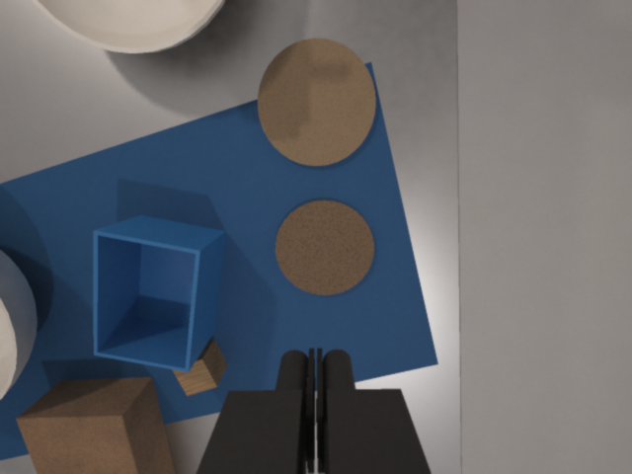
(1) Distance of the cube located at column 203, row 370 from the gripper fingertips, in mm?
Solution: 204 mm
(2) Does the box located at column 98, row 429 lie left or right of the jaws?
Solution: left
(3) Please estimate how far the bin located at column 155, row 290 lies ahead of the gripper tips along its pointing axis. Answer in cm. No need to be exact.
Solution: 17 cm
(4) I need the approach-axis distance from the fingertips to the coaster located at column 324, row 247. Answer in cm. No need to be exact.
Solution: 16 cm
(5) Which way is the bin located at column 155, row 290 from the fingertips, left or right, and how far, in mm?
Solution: 152 mm to the left
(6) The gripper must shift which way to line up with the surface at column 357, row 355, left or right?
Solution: right
